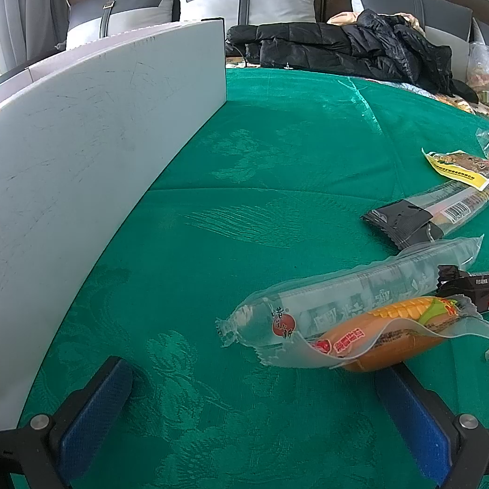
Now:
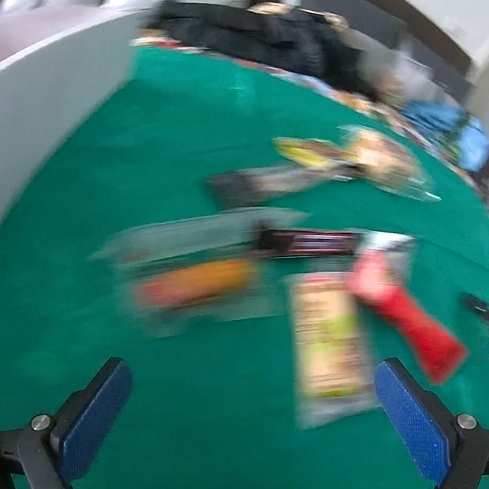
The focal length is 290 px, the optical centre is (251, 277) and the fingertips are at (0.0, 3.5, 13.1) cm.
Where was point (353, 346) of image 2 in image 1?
out of view
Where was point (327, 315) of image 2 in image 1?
out of view
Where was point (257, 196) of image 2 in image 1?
[435, 232]
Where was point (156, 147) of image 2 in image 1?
[282, 177]
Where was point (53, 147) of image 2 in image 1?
[150, 190]
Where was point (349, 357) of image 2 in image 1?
out of view
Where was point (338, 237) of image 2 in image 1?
out of view
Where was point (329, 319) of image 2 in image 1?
out of view
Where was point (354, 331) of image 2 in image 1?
out of view
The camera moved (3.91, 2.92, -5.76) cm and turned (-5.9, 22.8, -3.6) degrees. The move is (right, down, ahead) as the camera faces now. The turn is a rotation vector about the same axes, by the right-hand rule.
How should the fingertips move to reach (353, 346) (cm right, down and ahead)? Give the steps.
In image 1: out of view, so can't triangulate
Depth ~ 18.0 cm
Right of the camera ~ 6.8 cm
Down from the camera ~ 4.6 cm
From the fingertips = (right, down, depth) - fingertips = (6.8, 4.6, 18.0) - (0.0, 3.5, 13.1) = (6.8, 1.1, 4.9) cm
Between the fingers? no
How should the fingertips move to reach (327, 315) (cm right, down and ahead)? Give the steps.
In image 1: out of view, so can't triangulate
Depth ~ 18.6 cm
Right of the camera = (x - centre x) * depth / focal length = (327 - 251) * 18.6 / 290 = 4.9 cm
Down from the camera = (y - centre y) * depth / focal length = (315 - 277) * 18.6 / 290 = 2.4 cm
From the fingertips = (right, down, depth) - fingertips = (4.9, 2.4, 18.6) - (0.0, 3.5, 13.1) = (4.9, -1.1, 5.5) cm
Between the fingers? no
